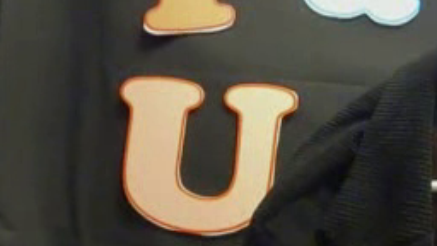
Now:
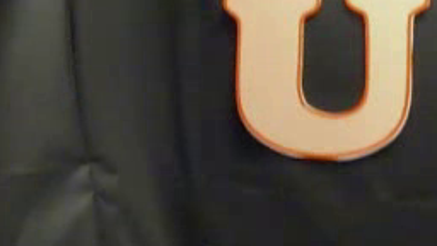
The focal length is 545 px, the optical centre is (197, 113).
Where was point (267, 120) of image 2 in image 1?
[147, 197]
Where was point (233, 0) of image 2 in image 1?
[128, 90]
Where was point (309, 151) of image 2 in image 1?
[181, 226]
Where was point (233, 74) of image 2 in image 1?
[122, 155]
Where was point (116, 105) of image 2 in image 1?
[18, 168]
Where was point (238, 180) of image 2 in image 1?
[119, 244]
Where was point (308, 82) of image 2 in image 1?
[185, 168]
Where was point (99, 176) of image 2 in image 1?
out of view
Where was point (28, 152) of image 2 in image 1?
out of view
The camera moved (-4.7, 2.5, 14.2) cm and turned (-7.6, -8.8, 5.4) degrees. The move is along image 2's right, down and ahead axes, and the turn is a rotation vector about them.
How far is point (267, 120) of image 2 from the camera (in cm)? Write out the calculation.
Same point in image 1: (147, 197)
Lens distortion: too large to triangulate
Estimated depth ≈ 92.9 cm
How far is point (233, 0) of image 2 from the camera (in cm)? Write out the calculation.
Same point in image 1: (128, 90)
Lens distortion: too large to triangulate
Estimated depth ≈ 94.3 cm
